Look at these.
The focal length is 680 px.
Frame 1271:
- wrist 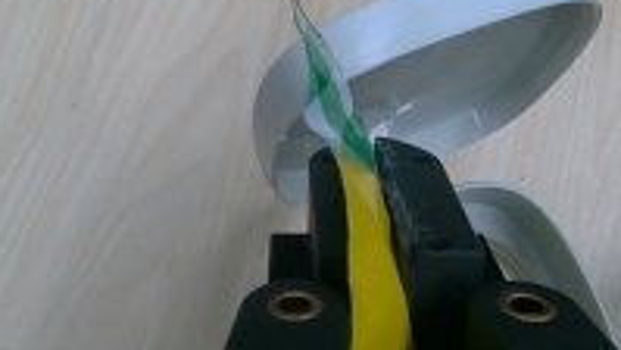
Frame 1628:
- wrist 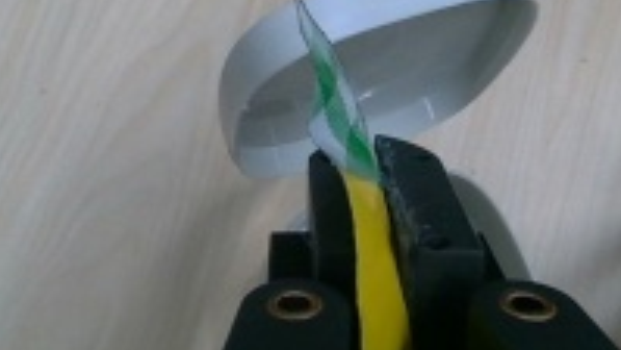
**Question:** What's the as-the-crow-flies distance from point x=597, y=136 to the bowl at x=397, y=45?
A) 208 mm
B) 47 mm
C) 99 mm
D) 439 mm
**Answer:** A) 208 mm

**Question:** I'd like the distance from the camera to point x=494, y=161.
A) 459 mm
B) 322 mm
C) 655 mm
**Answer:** B) 322 mm

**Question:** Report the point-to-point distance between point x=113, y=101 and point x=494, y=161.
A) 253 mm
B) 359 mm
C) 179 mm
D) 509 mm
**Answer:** C) 179 mm

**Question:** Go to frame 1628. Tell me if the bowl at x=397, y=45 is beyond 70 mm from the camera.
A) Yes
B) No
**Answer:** A) Yes

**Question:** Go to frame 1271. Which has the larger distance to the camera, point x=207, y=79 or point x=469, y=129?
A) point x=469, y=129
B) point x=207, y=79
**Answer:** B) point x=207, y=79

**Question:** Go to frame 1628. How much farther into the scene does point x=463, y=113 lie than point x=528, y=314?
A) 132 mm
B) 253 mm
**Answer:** B) 253 mm

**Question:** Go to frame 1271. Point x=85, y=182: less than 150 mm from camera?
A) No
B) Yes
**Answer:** A) No

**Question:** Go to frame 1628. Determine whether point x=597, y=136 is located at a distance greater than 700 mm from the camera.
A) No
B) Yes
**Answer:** A) No

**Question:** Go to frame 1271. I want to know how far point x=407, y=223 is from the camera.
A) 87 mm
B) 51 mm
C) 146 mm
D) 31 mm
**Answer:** A) 87 mm

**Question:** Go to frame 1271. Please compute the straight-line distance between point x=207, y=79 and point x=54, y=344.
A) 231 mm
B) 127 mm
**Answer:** B) 127 mm

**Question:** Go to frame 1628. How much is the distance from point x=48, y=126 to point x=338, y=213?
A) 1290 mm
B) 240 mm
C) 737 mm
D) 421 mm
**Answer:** B) 240 mm

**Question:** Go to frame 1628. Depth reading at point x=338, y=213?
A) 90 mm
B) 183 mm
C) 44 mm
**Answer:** A) 90 mm

